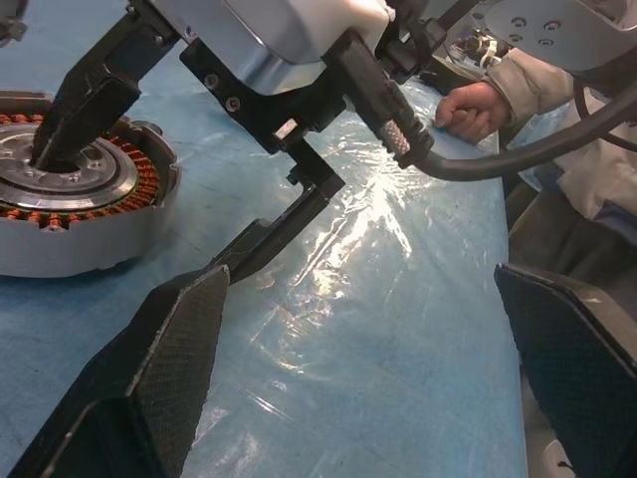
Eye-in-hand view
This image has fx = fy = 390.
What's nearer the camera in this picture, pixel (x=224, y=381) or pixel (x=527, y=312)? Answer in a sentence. Between pixel (x=224, y=381) and pixel (x=527, y=312), the lens is nearest to pixel (x=527, y=312).
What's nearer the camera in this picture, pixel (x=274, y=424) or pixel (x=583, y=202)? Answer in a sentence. Between pixel (x=274, y=424) and pixel (x=583, y=202), the lens is nearest to pixel (x=274, y=424).
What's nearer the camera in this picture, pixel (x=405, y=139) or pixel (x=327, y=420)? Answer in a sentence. Between pixel (x=405, y=139) and pixel (x=327, y=420), the lens is nearest to pixel (x=405, y=139).
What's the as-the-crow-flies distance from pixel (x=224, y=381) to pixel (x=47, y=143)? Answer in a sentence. Pixel (x=224, y=381) and pixel (x=47, y=143) sit about 108 mm from each other.
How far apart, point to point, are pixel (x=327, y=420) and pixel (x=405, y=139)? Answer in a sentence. Pixel (x=327, y=420) and pixel (x=405, y=139) are 110 mm apart.
